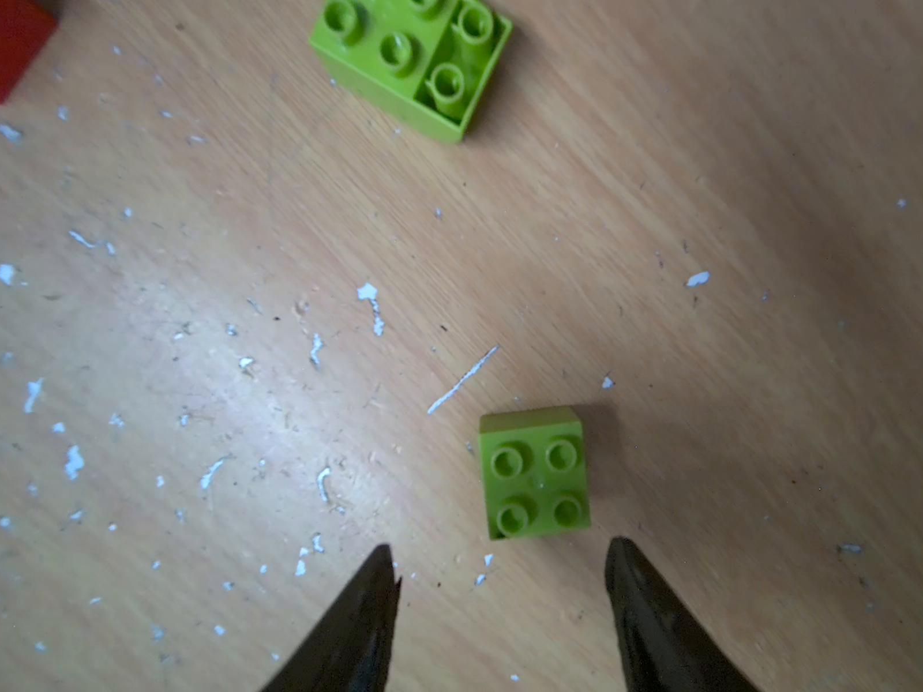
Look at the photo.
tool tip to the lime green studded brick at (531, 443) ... 0.033 meters
